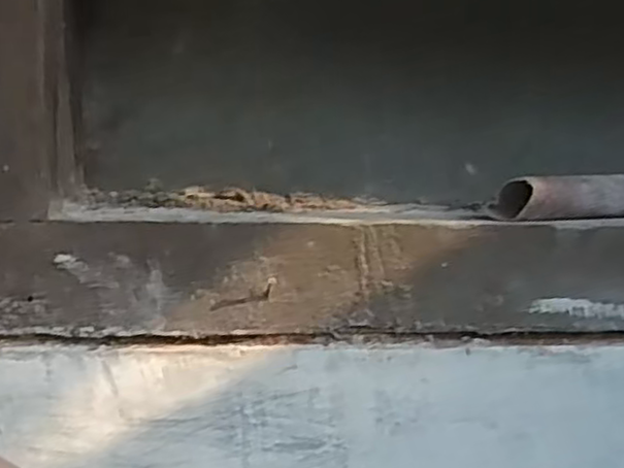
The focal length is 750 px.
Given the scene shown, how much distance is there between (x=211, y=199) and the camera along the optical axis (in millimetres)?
373

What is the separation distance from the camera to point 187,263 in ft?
1.003

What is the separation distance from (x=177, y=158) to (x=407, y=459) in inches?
7.60

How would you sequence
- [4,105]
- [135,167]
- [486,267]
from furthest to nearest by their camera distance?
[135,167], [486,267], [4,105]

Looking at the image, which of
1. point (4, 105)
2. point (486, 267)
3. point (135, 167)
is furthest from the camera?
point (135, 167)

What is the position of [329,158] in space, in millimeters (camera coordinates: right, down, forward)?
(10, -41, 406)

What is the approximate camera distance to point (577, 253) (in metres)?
0.324

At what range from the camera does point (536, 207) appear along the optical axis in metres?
0.328

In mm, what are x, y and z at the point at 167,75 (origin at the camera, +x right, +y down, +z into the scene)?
(-75, -83, 389)

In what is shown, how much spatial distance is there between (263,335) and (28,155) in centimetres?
11.9

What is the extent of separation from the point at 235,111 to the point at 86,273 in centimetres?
13.3

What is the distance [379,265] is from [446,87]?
135 mm

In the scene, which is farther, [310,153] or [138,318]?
[310,153]

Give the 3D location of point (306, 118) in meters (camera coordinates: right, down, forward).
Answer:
(-0.003, -0.062, 0.400)

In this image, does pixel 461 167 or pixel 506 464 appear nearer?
pixel 506 464

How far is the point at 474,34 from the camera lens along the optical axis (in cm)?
39.5

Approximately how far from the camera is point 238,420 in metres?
0.309

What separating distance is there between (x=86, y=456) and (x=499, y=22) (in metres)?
0.292

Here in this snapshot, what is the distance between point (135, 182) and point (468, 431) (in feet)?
0.685

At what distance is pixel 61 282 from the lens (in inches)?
11.82

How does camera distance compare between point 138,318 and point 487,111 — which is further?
point 487,111

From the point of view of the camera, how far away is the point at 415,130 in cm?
40.7

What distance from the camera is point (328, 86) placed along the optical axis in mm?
398
